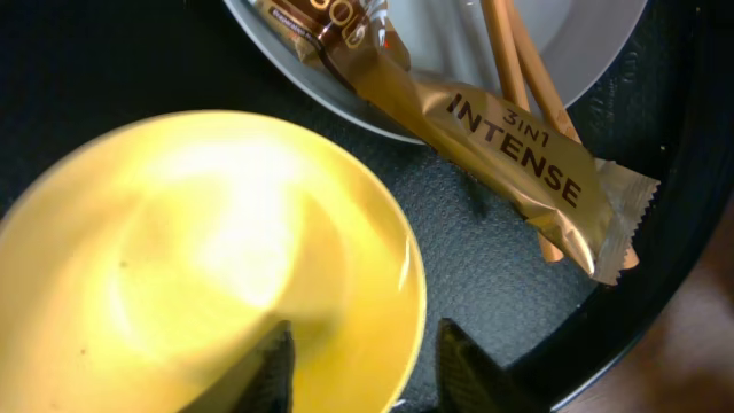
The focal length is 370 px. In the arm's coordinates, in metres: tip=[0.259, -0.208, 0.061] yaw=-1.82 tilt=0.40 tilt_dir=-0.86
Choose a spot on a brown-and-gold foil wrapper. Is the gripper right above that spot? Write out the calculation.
Brown-and-gold foil wrapper: pixel (505, 155)
Going straight down, the gripper lands at: (332, 273)
Offset right in the picture ~ 0.049 m
Offset up in the picture ~ 0.047 m
Picture right, in the arm's axes = (cos(yaw), sin(yaw)) = (cos(-1.82), sin(-1.82)) = (-0.247, -0.969)
Picture up, in the arm's axes = (-sin(yaw), cos(yaw)) = (0.969, -0.247)
Move = offset right * picture right + offset up * picture up = 0.049 * (-0.247, -0.969) + 0.047 * (0.969, -0.247) = (0.033, -0.059) m
Goal = tip + move = (0.259, -0.208) + (0.033, -0.059) = (0.292, -0.267) m
Distance to move = sqrt(0.033**2 + (-0.059)**2) = 0.068 m
Lined up (within 0.02 m)? 0.068 >= 0.02, so no
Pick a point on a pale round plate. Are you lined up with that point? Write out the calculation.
Pale round plate: pixel (459, 34)
Going straight down, the gripper lands at: (332, 273)
Offset right in the picture ~ 0.055 m
Offset up in the picture ~ 0.097 m
Picture right, in the arm's axes = (cos(yaw), sin(yaw)) = (cos(-1.82), sin(-1.82)) = (-0.247, -0.969)
Picture up, in the arm's axes = (-sin(yaw), cos(yaw)) = (0.969, -0.247)
Move = offset right * picture right + offset up * picture up = 0.055 * (-0.247, -0.969) + 0.097 * (0.969, -0.247) = (0.080, -0.077) m
Goal = tip + move = (0.259, -0.208) + (0.080, -0.077) = (0.339, -0.285) m
Distance to move = sqrt(0.080**2 + (-0.077)**2) = 0.111 m
Lined up (within 0.02 m)? 0.111 >= 0.02, so no
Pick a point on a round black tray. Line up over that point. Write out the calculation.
Round black tray: pixel (92, 69)
Going straight down, the gripper lands at: (332, 273)
Offset right in the picture ~ -0.083 m
Offset up in the picture ~ 0.076 m
Picture right, in the arm's axes = (cos(yaw), sin(yaw)) = (cos(-1.82), sin(-1.82)) = (-0.247, -0.969)
Picture up, in the arm's axes = (-sin(yaw), cos(yaw)) = (0.969, -0.247)
Move = offset right * picture right + offset up * picture up = -0.083 * (-0.247, -0.969) + 0.076 * (0.969, -0.247) = (0.094, 0.062) m
Goal = tip + move = (0.259, -0.208) + (0.094, 0.062) = (0.353, -0.146) m
Distance to move = sqrt(0.094**2 + 0.062**2) = 0.113 m
Lined up before the move (within 0.02 m)? 0.113 >= 0.02, so no
